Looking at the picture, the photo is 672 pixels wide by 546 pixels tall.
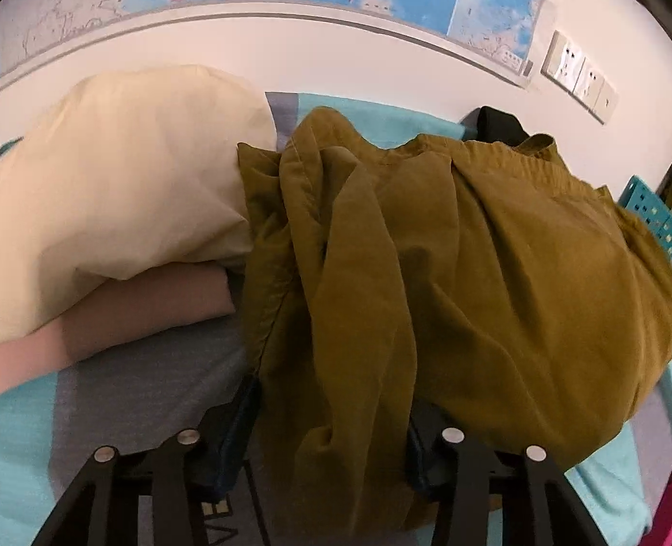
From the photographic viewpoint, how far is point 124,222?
9.6 cm

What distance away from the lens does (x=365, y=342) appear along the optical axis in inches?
3.12

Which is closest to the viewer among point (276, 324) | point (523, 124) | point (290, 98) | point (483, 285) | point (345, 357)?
point (345, 357)

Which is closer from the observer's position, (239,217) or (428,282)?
(428,282)

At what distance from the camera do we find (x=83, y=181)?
8.4 cm

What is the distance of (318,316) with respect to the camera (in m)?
0.086

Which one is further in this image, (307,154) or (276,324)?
(307,154)

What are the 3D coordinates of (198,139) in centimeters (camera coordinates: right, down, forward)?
(-6.7, -6.9, 12.5)

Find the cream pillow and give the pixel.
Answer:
(91, 186)

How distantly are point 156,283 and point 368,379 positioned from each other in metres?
0.102

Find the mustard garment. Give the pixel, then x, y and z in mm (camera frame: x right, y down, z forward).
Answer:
(437, 273), at (39, 0, 109)

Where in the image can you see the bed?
(29,456)

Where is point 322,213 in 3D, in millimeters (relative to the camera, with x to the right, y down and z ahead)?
(-5, -23, 115)

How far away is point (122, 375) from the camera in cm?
10.3

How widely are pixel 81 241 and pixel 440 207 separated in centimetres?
15.5

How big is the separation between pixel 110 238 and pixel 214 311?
0.194ft

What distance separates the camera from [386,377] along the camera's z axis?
7.9 cm

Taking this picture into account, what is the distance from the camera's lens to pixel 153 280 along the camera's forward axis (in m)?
0.115

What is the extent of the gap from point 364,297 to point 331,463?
48 mm

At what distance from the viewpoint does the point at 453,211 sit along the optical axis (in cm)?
12.8
